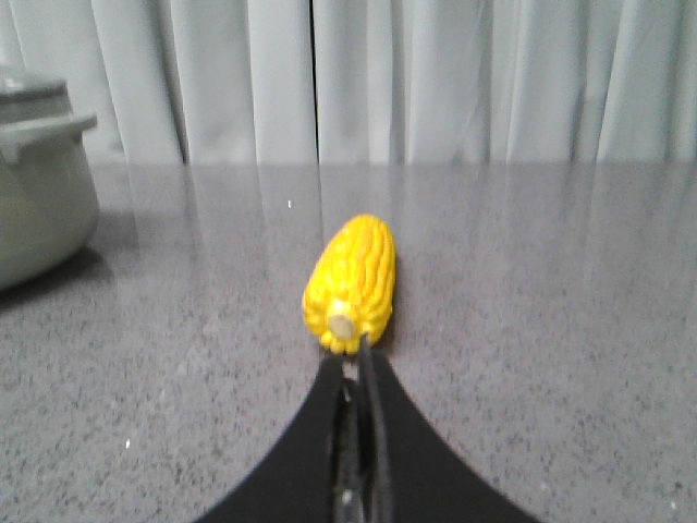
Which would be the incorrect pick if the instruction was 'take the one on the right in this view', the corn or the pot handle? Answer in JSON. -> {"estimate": "the pot handle"}
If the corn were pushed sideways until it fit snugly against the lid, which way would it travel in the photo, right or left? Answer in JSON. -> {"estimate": "left"}
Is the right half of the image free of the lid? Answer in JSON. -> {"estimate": "yes"}
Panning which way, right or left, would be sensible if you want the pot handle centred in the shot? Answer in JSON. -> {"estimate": "left"}
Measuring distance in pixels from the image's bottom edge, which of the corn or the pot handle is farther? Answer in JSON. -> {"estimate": "the pot handle"}
